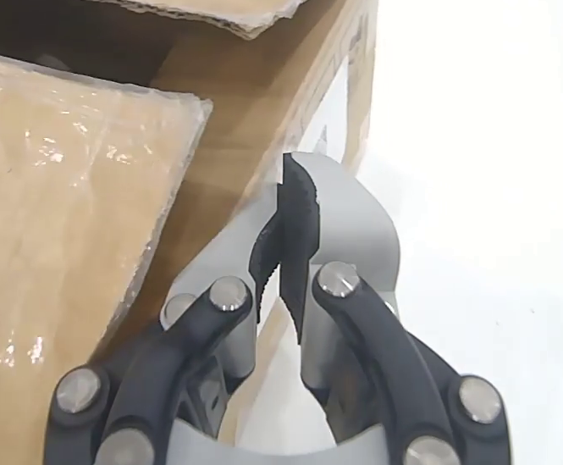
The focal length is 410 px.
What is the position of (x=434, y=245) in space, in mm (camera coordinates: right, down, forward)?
(100, 10, 269)

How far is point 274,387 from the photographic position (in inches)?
9.99

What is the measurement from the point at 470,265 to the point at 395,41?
0.664 ft

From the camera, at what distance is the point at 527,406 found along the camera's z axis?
9.01 inches

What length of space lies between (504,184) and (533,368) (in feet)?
0.39

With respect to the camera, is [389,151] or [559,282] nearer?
[559,282]

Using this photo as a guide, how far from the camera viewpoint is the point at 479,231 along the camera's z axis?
26.7 cm

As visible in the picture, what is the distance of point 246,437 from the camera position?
0.810 feet

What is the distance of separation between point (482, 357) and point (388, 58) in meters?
0.24

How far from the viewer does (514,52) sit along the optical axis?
0.31m

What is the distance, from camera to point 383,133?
0.30 metres

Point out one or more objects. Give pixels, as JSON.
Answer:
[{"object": "end wall", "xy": [303, 75]}]

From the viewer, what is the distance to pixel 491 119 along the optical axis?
294 millimetres

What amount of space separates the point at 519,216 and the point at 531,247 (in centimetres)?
2.2

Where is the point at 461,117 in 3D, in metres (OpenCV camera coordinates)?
(0.136, -0.086, 0.298)

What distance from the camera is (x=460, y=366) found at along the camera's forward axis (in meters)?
0.24
